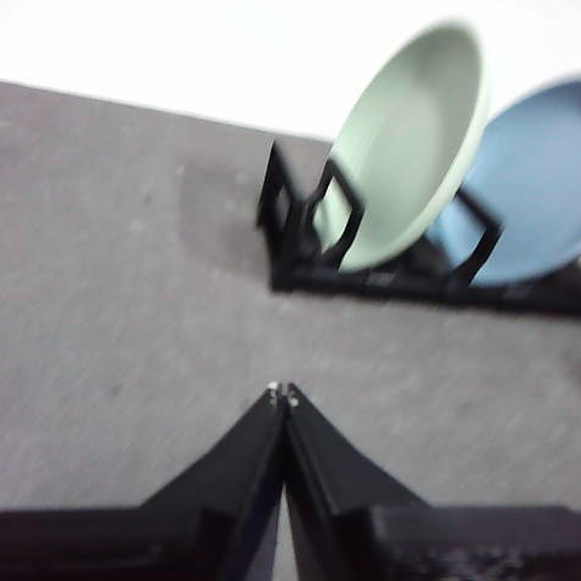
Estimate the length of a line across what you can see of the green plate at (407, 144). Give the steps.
True span ≈ 19.6 cm
Opposite edges: (343, 270), (465, 27)
Span in pixels = √((465 − 343)² + (270 − 27)²) = 272 px
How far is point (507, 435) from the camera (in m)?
0.348
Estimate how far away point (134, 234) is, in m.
0.449
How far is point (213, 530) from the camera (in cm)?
6.3
